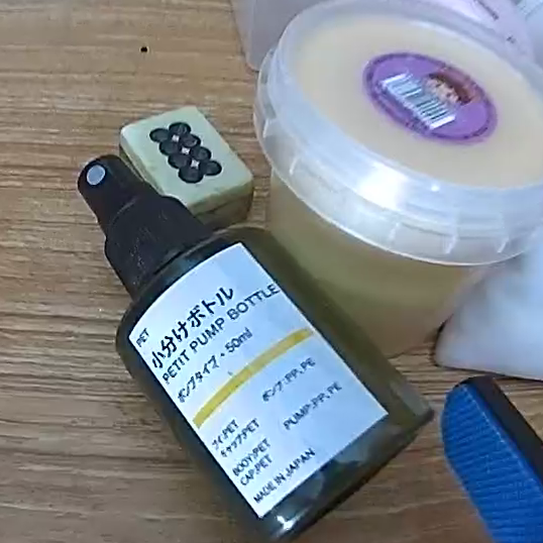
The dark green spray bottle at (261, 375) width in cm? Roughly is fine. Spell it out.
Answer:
Four centimetres
